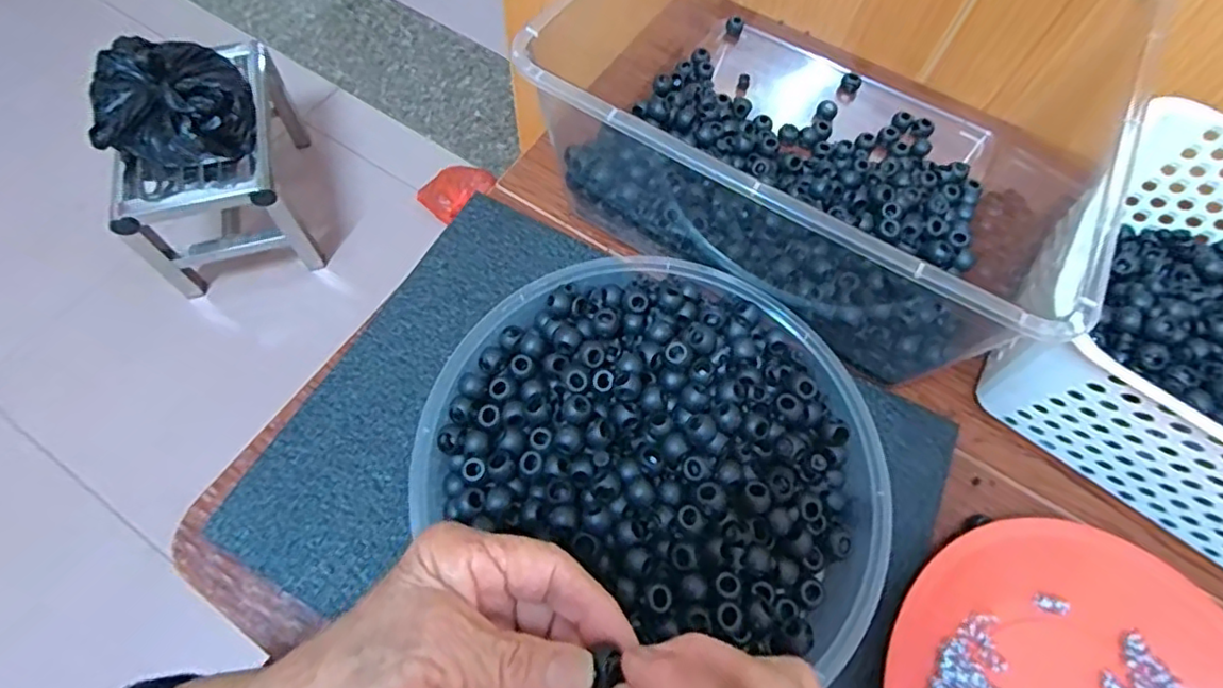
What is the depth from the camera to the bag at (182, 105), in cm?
86.5
